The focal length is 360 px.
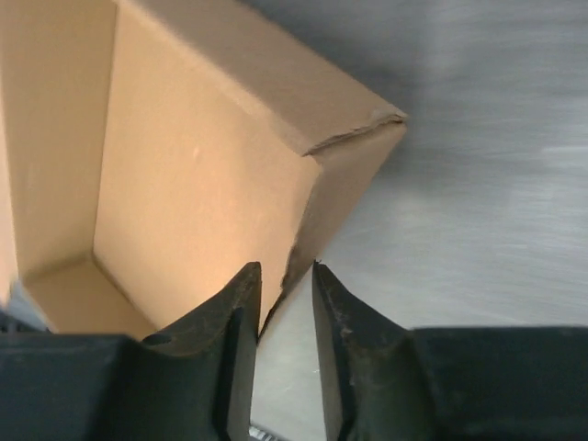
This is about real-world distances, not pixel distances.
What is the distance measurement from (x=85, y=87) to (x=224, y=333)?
215 mm

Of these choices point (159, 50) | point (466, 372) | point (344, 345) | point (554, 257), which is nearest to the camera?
point (466, 372)

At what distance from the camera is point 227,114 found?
19.2cm

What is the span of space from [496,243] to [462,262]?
1.9 centimetres

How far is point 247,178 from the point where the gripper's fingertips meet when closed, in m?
0.068

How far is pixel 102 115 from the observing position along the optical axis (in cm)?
24.8

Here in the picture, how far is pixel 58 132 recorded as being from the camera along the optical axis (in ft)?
0.751

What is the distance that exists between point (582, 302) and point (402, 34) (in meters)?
0.149

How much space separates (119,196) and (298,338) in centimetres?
17.2

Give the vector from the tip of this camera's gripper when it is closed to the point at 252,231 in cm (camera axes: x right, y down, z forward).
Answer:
(-1.9, -1.4, 5.8)

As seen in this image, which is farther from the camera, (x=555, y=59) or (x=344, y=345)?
(x=555, y=59)

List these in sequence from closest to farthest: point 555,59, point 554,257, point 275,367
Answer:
point 555,59
point 554,257
point 275,367

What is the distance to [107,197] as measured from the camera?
0.930 ft

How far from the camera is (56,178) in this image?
0.816 feet

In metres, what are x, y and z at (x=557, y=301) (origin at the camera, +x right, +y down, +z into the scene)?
(0.130, 0.037, 0.173)

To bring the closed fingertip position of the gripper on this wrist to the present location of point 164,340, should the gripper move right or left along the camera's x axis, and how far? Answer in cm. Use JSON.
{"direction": "left", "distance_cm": 2.3}

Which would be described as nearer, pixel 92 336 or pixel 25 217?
pixel 92 336

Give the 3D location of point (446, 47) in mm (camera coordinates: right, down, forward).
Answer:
(66, -75, 150)

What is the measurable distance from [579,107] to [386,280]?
0.120m

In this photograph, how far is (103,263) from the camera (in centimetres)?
32.1

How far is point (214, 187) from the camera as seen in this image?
0.216m

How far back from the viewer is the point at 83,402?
0.101 ft

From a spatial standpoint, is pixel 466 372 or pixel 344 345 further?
pixel 344 345

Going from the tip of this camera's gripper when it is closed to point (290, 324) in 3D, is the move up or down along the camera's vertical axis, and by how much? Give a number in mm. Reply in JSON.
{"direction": "down", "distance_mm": 55}

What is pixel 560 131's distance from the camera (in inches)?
5.71

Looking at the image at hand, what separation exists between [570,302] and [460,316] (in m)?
0.050

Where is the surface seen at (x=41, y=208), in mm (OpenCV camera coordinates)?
(-175, -12, 253)
